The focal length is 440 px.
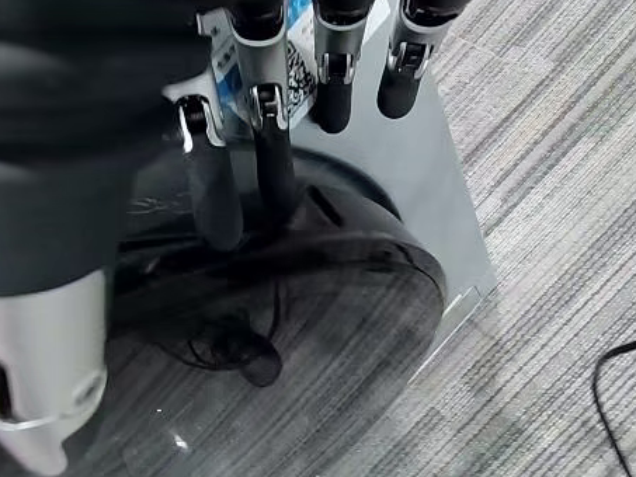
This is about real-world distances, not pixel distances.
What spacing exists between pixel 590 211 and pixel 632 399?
23.2cm

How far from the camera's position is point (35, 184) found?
0.049m

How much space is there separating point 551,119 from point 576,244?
0.608 feet

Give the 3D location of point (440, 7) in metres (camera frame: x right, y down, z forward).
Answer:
(0.028, -0.052, 0.101)

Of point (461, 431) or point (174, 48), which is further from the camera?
point (461, 431)

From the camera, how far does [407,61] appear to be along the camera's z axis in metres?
0.139

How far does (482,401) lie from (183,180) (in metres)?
0.555

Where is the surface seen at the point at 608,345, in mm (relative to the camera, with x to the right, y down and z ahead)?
(350, 129, 556)

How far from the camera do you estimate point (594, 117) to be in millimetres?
633

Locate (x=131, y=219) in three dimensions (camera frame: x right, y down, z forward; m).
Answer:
(-0.062, -0.006, 0.143)

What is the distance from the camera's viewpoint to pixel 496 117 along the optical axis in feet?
2.209

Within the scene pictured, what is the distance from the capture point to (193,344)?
0.631 feet

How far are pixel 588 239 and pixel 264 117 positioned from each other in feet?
1.928

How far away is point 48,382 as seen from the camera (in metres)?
0.066

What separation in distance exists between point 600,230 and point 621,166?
0.309 feet

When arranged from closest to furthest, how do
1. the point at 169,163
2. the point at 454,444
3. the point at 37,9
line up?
the point at 37,9 < the point at 169,163 < the point at 454,444

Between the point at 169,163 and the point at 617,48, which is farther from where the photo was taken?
the point at 617,48

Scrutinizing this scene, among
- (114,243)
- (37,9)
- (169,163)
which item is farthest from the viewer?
(169,163)

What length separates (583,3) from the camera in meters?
0.684

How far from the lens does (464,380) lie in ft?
1.958

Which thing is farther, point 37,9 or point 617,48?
point 617,48

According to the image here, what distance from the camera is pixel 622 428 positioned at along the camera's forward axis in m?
0.530
